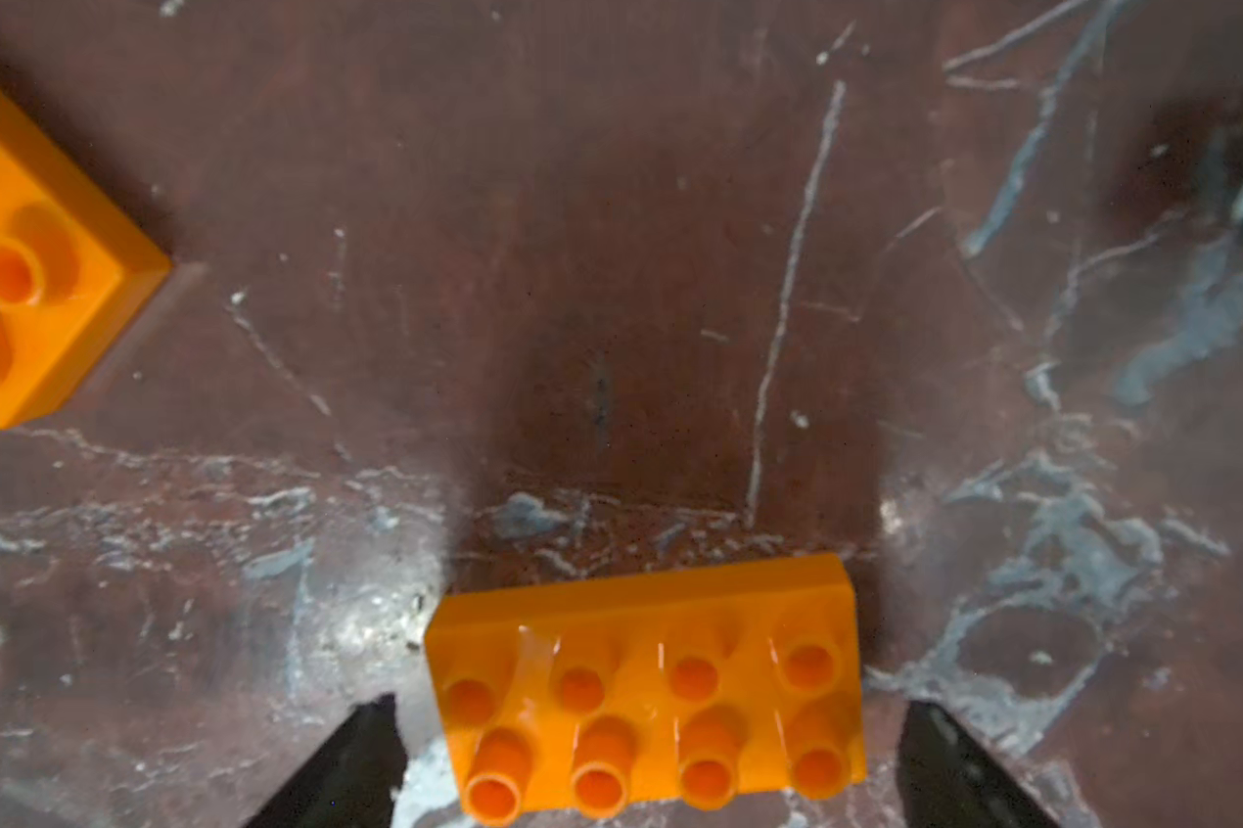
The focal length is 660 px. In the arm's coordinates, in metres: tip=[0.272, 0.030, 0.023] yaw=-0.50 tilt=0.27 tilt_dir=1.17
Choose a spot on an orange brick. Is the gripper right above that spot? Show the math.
Orange brick: at (656, 685)
Spot straight below the gripper: (648, 735)
Error right in the picture ≈ 0.001 m
Error up in the picture ≈ 0.009 m
Picture right, in the arm's axes = (cos(yaw), sin(yaw)) = (cos(-0.50), sin(-0.50)) = (0.878, -0.479)
Picture up, in the arm's axes = (-sin(yaw), cos(yaw)) = (0.479, 0.878)
Move = error right × picture right + error up × picture up = 0.001 × (0.878, -0.479) + 0.009 × (0.479, 0.878) = (0.005, 0.007) m
Target = tip + move = (0.272, 0.030) + (0.005, 0.007) = (0.277, 0.037) m
Distance to move = √(0.005² + 0.007²) = 0.009 m
Lined up (within 0.02 m)? 0.009 < 0.02, so yes
